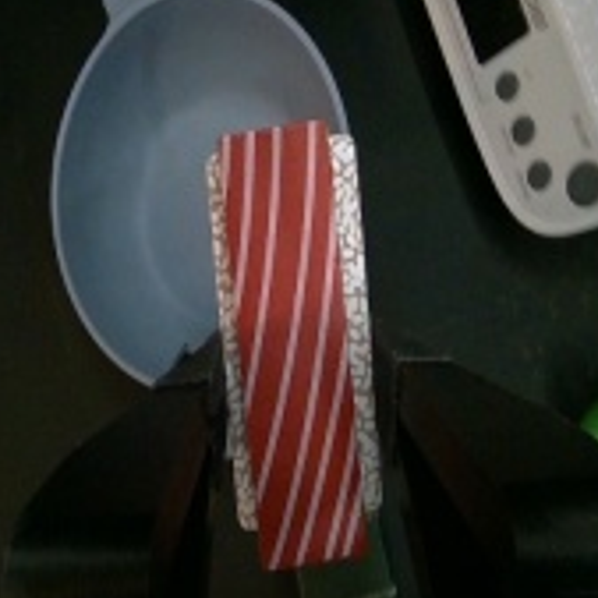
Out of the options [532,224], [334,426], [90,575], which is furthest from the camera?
[532,224]

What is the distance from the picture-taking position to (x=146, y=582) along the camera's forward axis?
0.228ft

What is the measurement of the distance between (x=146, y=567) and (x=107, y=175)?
20.5 cm

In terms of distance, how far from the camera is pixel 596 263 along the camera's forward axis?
0.235 metres

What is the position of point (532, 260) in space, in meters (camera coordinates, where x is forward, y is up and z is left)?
(0.238, 0.012, -0.098)

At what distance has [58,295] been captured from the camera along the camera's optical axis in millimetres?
263

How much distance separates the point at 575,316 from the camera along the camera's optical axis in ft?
0.769

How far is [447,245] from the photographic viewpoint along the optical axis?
0.795 feet

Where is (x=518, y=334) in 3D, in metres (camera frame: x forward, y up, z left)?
(0.236, -0.011, -0.091)

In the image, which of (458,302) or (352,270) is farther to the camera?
(458,302)

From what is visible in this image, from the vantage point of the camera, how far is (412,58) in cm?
25.1

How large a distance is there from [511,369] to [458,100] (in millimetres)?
90

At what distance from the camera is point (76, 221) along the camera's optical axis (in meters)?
0.239

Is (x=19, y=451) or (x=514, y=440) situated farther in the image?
(x=19, y=451)

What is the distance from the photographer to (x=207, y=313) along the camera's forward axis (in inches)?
9.84

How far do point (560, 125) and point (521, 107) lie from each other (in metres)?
0.015

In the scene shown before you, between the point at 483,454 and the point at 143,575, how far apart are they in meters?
0.050
